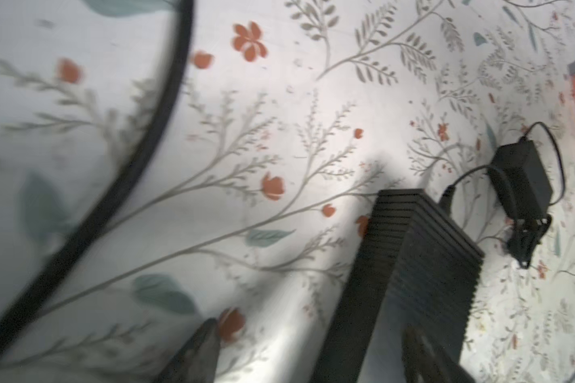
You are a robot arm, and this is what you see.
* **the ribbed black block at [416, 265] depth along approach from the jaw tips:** 33 mm.
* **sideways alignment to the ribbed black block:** Right by 50 mm.
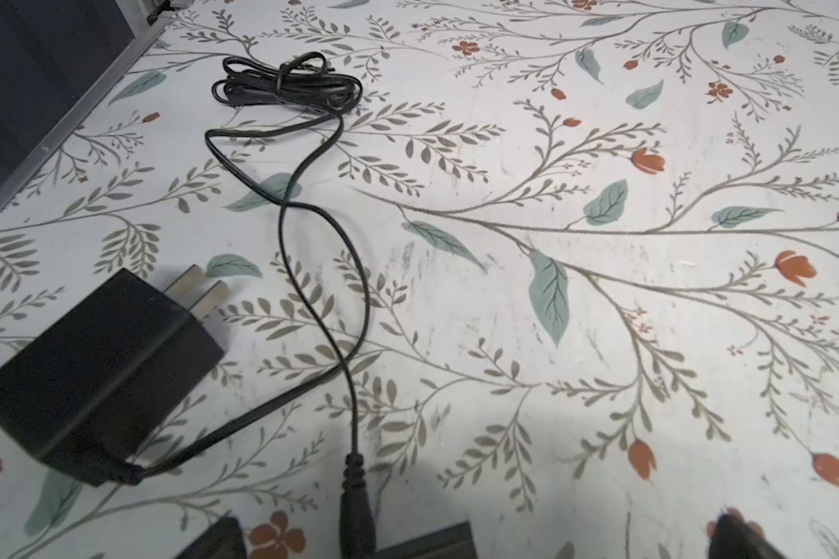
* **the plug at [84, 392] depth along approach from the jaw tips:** 41 mm.
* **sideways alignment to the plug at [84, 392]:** Left by 105 mm.
